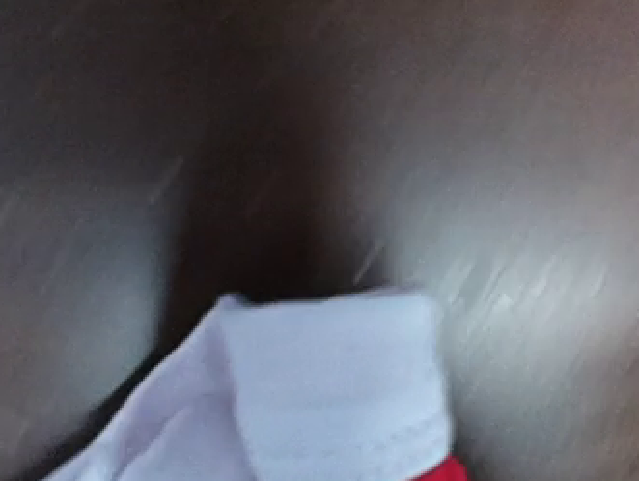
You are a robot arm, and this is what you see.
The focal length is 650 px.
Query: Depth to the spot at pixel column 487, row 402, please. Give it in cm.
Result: Approximately 13.0 cm.
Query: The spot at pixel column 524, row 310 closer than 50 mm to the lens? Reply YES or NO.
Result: NO.
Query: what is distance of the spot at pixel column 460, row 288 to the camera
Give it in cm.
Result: I'd say 11.6 cm.
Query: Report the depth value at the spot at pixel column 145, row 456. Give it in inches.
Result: The depth is 4.5 in.
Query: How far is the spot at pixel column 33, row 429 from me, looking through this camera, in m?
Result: It's 0.125 m away.
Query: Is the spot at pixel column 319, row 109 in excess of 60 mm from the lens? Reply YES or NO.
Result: YES.
